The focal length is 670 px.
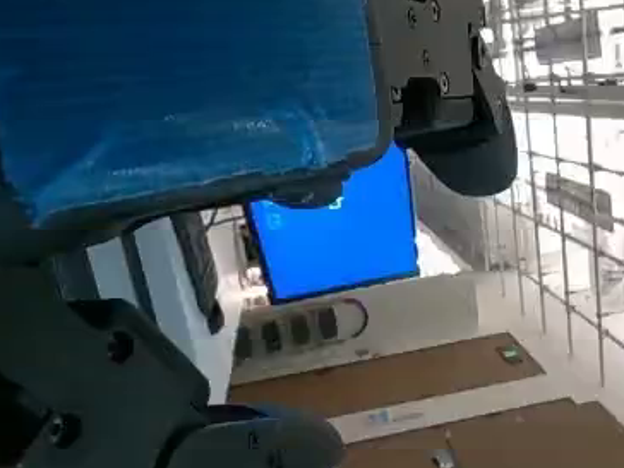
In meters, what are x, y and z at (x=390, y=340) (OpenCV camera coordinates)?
(0.519, 0.706, 4.396)

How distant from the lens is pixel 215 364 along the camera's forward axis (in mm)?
1278

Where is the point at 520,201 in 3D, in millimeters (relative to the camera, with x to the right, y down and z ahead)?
(1578, -248, 4986)

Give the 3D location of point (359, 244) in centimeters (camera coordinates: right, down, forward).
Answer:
(9.3, 2.1, 129.7)

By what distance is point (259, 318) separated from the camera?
4128mm

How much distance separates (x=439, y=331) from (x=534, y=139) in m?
1.593

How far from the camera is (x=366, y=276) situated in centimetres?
131.8

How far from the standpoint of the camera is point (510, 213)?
507.2 centimetres

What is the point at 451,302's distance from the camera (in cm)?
452.2

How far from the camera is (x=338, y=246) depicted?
1.299 m

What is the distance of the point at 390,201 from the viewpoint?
1.272m

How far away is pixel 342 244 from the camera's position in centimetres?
129.8

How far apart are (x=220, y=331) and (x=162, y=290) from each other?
0.845 feet

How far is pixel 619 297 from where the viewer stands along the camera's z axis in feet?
13.575
